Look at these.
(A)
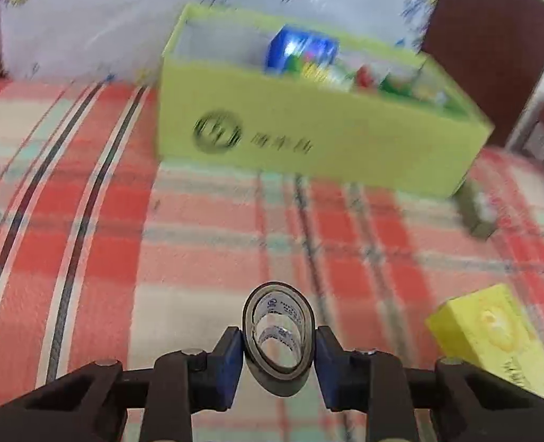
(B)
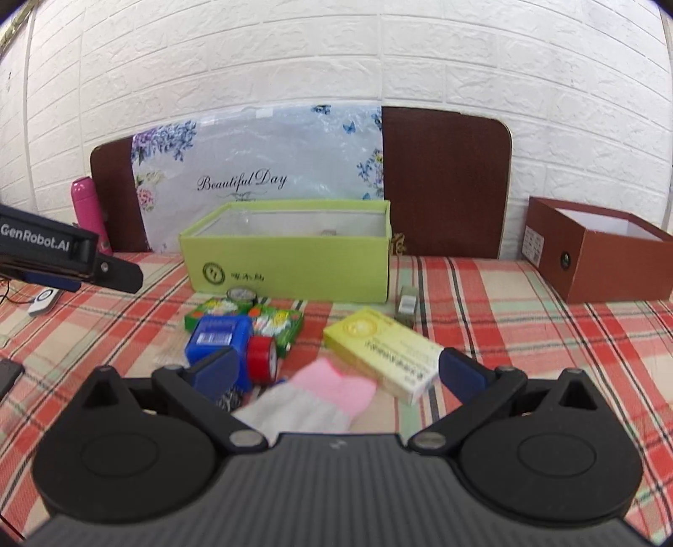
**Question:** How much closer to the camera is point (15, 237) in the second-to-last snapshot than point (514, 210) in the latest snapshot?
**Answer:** 26.3 cm.

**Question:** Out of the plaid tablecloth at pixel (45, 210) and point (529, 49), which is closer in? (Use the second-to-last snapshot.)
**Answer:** The plaid tablecloth at pixel (45, 210).

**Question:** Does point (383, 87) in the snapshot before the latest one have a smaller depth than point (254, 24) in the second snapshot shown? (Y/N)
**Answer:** Y.

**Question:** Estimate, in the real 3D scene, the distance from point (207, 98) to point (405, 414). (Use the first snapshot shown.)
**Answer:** ~24.5 cm.

